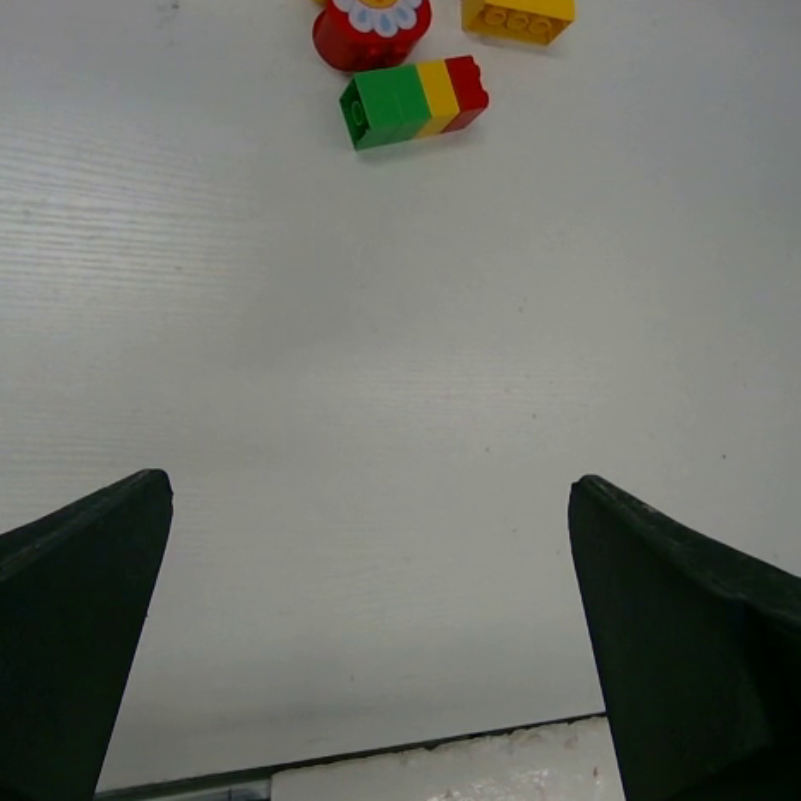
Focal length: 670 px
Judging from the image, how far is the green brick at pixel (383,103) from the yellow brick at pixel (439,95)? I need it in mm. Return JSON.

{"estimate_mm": 36}

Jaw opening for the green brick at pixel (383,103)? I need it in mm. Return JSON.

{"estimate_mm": 47}

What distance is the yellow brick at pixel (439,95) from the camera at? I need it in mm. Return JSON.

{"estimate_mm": 377}

